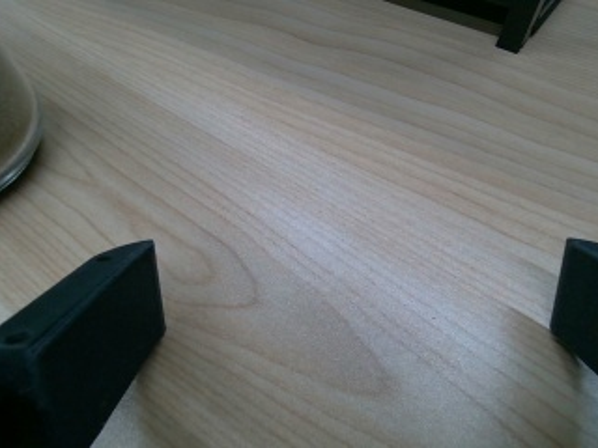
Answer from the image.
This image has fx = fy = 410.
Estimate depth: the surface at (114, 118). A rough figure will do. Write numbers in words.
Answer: Eight inches.
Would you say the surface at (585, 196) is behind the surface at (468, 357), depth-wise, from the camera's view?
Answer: Yes.
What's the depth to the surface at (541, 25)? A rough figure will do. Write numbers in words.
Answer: Nine inches.
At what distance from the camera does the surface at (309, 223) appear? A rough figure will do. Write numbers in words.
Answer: Six inches.
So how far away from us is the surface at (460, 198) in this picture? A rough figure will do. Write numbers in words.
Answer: Six inches.
